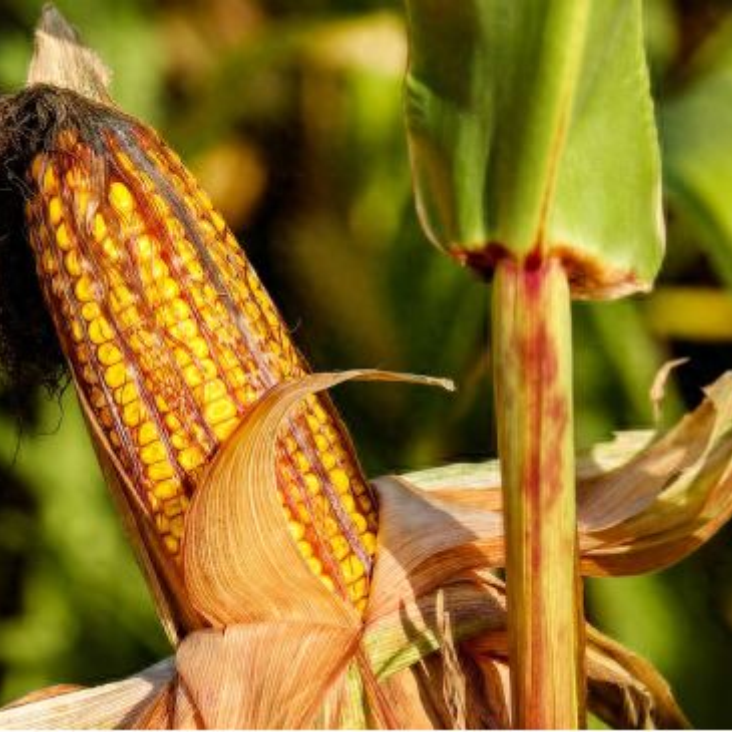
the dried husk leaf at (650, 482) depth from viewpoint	19.7 inches
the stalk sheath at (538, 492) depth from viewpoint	17.4 inches
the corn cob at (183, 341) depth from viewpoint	19.0 inches
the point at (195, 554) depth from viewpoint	18.4 inches
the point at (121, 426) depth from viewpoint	19.0 inches
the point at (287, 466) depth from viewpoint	19.2 inches
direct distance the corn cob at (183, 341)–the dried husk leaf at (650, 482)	5.5 inches
